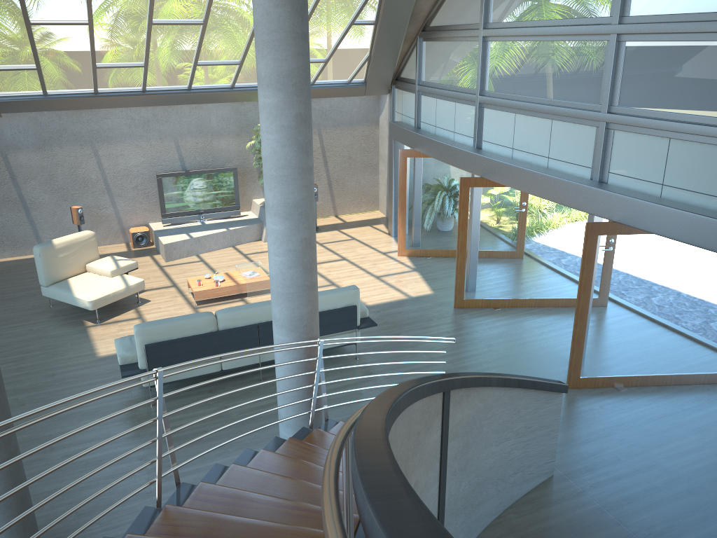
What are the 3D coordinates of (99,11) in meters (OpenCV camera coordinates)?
(-3.40, -3.38, 8.16)

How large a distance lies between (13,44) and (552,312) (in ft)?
27.7

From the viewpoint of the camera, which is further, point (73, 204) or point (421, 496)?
point (73, 204)

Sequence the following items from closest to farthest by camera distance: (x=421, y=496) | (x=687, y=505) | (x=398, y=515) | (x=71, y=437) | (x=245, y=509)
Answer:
(x=398, y=515) → (x=245, y=509) → (x=421, y=496) → (x=687, y=505) → (x=71, y=437)

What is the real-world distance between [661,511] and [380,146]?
33.5 feet

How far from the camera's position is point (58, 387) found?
7273mm

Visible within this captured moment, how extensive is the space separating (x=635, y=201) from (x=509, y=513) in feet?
10.6

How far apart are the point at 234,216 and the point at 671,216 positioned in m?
9.07

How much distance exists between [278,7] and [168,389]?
470cm

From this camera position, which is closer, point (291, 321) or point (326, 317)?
point (291, 321)

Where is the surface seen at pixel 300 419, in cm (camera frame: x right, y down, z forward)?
(-48, 126, 521)

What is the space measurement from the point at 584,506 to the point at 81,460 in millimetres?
4659

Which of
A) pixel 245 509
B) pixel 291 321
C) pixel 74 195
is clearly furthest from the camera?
pixel 74 195

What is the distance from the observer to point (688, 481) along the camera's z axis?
5.62m

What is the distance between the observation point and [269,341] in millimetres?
7230

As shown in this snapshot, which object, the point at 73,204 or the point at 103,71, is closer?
the point at 103,71

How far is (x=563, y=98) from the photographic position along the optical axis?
23.8 ft

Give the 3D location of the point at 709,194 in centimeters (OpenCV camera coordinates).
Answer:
(325, -69, 575)

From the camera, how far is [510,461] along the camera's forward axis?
16.9 ft

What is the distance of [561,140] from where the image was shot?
24.2 feet

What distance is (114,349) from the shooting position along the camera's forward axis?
814cm

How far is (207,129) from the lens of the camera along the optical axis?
1244cm

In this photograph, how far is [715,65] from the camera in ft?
18.1
